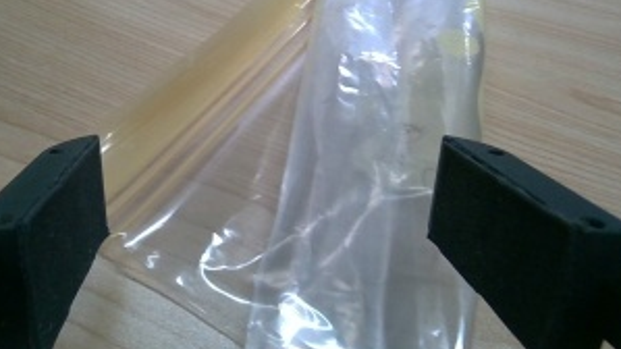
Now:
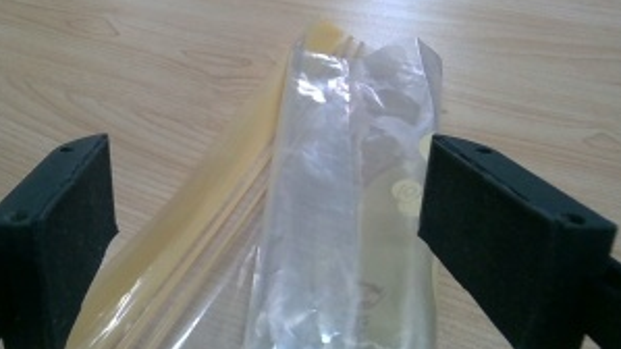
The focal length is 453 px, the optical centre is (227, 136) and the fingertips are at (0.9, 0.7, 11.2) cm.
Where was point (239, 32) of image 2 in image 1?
out of view
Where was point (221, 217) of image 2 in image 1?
[260, 62]
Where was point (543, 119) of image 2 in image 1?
[582, 10]
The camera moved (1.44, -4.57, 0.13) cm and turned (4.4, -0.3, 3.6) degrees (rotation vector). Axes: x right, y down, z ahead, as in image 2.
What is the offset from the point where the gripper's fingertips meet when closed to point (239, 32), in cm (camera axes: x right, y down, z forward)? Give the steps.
Same point in image 1: out of view, so can't triangulate
Depth by eye ≈ 24.9 cm
Right of the camera = (x − centre x) × depth ÷ focal length = (239 − 227) × 24.9 ÷ 453 = 0.7 cm
Down from the camera = (y − centre y) × depth ÷ focal length = (32 − 136) × 24.9 ÷ 453 = -5.7 cm
Offset = (right, down, depth) − fingertips = (0.7, -5.7, 24.9) − (0.9, 0.7, 11.2) = (-0.2, -6.4, 13.7) cm
Between the fingers? no
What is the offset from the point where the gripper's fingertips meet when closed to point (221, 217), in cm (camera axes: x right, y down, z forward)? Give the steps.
Same point in image 1: (260, 62)
Lens distortion: small
Corrected for the turn = (260, 62) rotated by (-4.4, 0.3, -3.6) degrees = (258, 95)
Parallax in y = 95 − 217 = -122 px
Pixels from centre = 95 − 136 = -41 px
Depth = (focal length × move down − pixels from centre × move ahead) ÷ parallax = (453 × (-4.57) − (-41) × 0.13) ÷ (-122) = (-2070.21 − (-5.33)) ÷ (-122) = -2064.88 ÷ (-122) = 16.9 cm
Right of the camera = (x − centre x) × depth ÷ focal length = (221 − 227) × 16.9 ÷ 453 = -0.2 cm
Down from the camera = (y − centre y) × depth ÷ focal length = (217 − 136) × 16.9 ÷ 453 = 3.0 cm
Offset = (right, down, depth) − fingertips = (-0.2, 3.0, 16.9) − (0.9, 0.7, 11.2) = (-1.1, 2.3, 5.7) cm
Between the fingers? no
